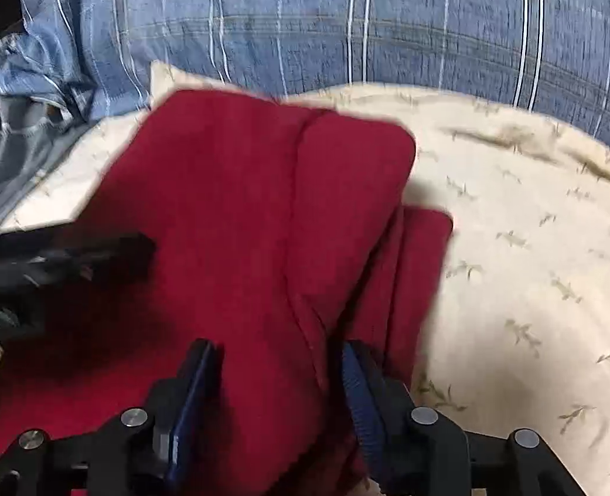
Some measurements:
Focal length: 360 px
In terms of depth, which comes first from the camera: the surface at (134, 16) or the surface at (584, 245)? Answer in a sentence. Pretty sure it's the surface at (584, 245).
What's the distance from my viewpoint to the surface at (11, 52)? Answer in cm. Tell me briefly. Roughly 36.4 centimetres from the viewpoint.
Need depth of the red garment near (246, 228) from the camera. Answer in cm. Tell me briefly. Estimated at 17.3 centimetres.
How distant is the surface at (97, 438) from the red garment near (246, 228)? Answer in cm. Tell me briefly. Around 12.3 centimetres.
Find the distance between the surface at (473, 143) and the surface at (584, 245). Answer in cm. Answer in a sentence. I get 13.0 centimetres.
Let me know the depth of the surface at (97, 438). Answer in cm. Answer in a sentence. The depth is 6.3 centimetres.
